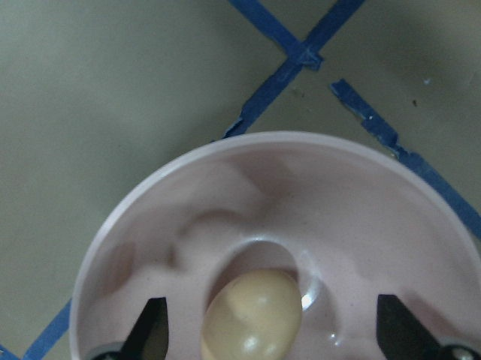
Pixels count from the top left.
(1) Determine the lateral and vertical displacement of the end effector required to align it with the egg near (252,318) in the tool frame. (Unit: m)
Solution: left 0.008, then down 0.005
